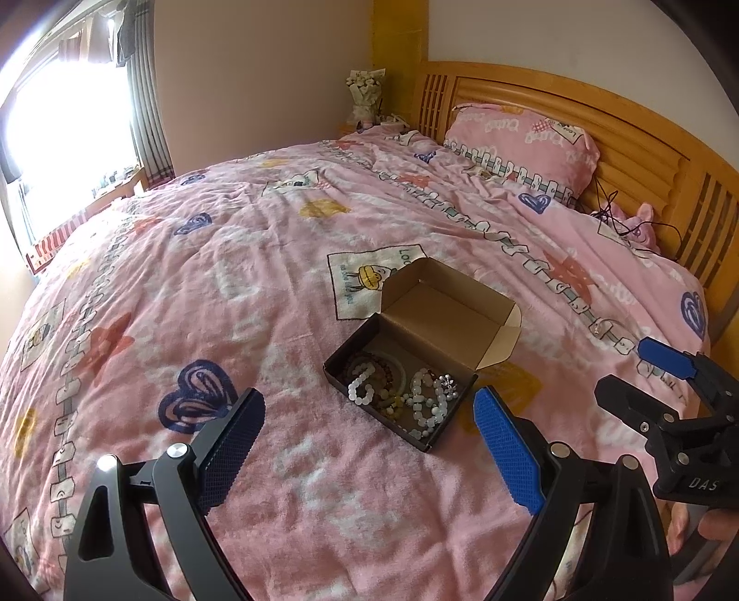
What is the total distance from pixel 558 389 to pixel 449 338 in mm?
176

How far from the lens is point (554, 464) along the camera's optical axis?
0.212 ft

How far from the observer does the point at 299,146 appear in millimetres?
1173

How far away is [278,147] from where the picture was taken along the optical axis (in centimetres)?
160.6

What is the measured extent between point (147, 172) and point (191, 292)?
220.5 cm

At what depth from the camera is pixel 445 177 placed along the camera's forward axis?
887mm

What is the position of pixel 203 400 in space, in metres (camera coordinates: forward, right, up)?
(0.313, -0.213, -0.106)

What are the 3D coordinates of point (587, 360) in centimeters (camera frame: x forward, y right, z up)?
(34.6, 34.7, -6.6)

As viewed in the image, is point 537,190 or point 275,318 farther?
point 537,190

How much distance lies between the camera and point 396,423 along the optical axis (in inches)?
12.12

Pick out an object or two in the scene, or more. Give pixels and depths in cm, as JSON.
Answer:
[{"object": "open box", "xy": [400, 393], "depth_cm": 32.6}, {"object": "pink bedspread", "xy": [193, 287], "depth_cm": 46.5}]

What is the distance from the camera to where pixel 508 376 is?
1.094 ft

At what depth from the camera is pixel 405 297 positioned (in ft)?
1.278

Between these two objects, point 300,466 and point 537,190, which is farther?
point 537,190

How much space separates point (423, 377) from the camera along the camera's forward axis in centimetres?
33.9

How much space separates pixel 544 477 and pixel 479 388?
279 mm

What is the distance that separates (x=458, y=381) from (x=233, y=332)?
0.321 m

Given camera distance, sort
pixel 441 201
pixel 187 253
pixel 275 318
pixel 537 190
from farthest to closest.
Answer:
pixel 537 190
pixel 441 201
pixel 187 253
pixel 275 318
